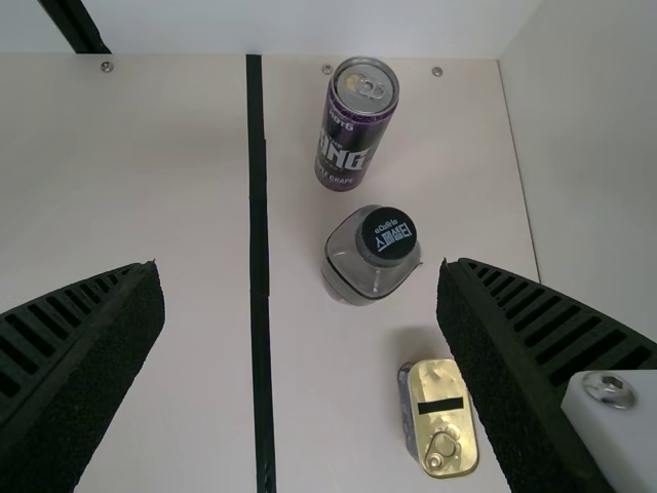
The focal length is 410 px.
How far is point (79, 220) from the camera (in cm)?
41.5
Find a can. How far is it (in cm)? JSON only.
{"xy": [363, 86], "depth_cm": 31.5}
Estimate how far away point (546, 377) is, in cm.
7.0
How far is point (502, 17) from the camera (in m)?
0.457
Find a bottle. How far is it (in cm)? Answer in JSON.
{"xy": [373, 249], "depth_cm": 26.9}
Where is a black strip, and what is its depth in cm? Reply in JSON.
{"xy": [67, 23], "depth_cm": 42.3}
